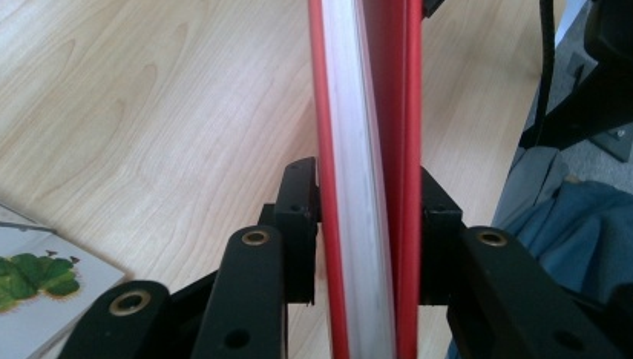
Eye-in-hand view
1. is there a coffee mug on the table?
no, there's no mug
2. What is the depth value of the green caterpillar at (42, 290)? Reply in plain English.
The picture puts the green caterpillar at (42, 290) at a depth of 19.5 centimeters.
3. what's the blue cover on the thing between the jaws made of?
it's not blue, the cover is red
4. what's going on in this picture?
a black gripper is holding a red-covered book upright over a light wood table, with part of another book with a green picture on it at the lower left and some blue fabric at the right.
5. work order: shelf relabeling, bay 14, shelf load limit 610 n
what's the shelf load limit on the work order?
the shelf load limit is 610 n.
